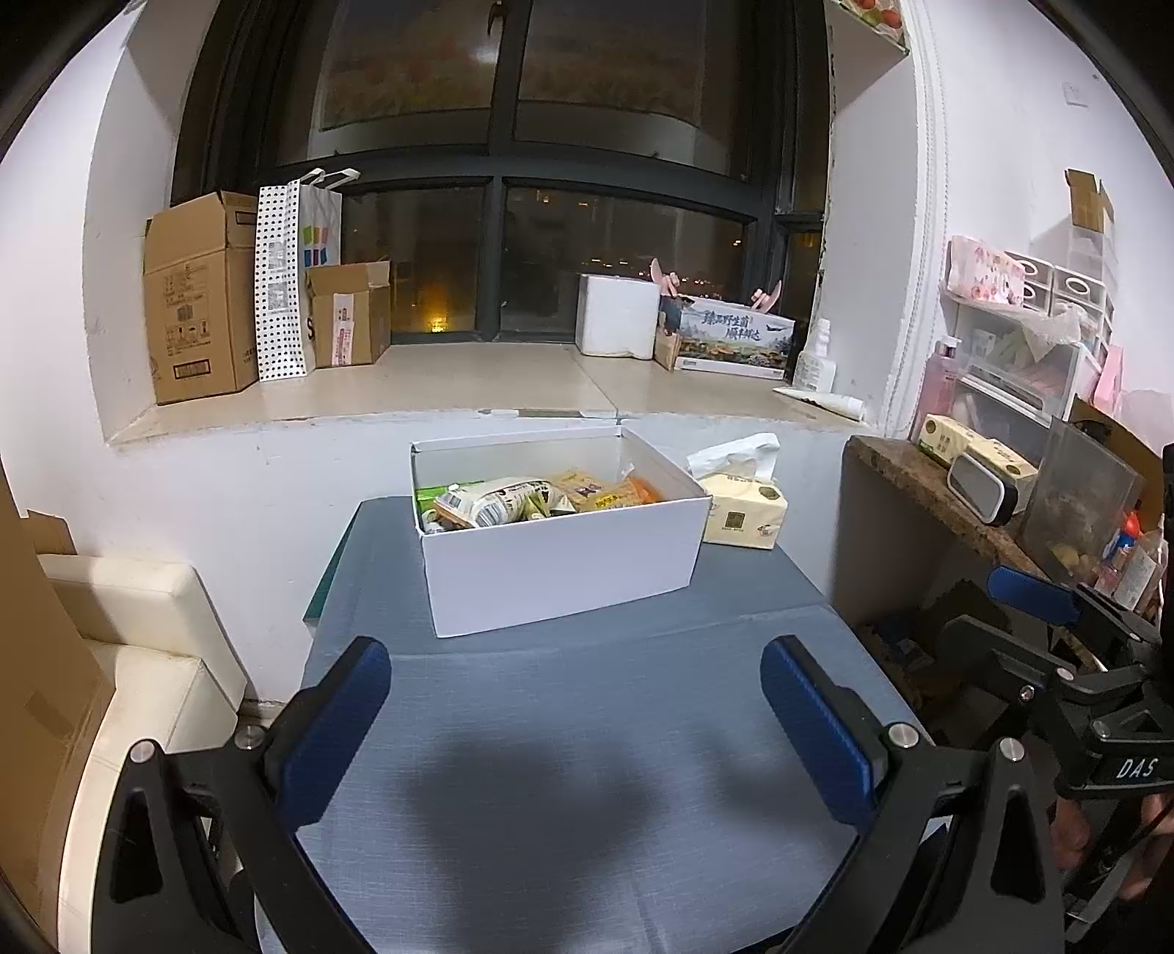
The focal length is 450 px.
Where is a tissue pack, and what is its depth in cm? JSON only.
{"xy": [748, 508], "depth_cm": 54.9}
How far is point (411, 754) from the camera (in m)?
0.293
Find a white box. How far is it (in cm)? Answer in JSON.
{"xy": [491, 577], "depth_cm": 38.9}
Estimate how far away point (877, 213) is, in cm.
62.2
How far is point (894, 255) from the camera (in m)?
0.616
